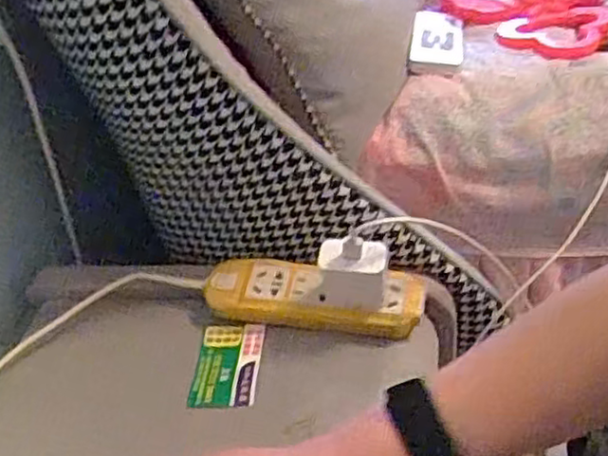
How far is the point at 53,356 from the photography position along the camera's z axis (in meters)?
0.58

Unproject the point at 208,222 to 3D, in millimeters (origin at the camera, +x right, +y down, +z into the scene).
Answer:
(-86, -4, 622)

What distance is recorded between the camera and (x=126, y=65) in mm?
515

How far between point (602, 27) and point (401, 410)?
23.26 inches

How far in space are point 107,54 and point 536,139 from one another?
0.41m

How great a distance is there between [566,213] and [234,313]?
357mm

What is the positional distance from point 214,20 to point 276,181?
141mm

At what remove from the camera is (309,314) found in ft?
1.84

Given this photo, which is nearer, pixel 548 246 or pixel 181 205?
pixel 181 205

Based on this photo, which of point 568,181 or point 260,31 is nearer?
point 260,31

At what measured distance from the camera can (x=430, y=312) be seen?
23.49 inches

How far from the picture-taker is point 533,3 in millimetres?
820

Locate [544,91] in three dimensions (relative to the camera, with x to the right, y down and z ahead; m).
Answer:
(0.241, -0.134, 0.708)

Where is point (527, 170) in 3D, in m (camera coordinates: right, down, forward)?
(0.222, -0.056, 0.692)

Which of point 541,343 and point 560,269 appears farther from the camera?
point 560,269

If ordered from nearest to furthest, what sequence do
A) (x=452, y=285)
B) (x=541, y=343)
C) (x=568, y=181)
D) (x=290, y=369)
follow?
(x=541, y=343) < (x=290, y=369) < (x=452, y=285) < (x=568, y=181)

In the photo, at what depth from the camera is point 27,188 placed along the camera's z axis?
65.2 centimetres

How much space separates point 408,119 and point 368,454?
435mm

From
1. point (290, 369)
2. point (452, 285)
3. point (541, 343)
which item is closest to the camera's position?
point (541, 343)

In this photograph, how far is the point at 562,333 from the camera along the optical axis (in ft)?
1.16

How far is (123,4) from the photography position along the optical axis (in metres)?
0.48

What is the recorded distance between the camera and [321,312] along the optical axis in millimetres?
557

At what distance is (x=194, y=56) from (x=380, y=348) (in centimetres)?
26.3
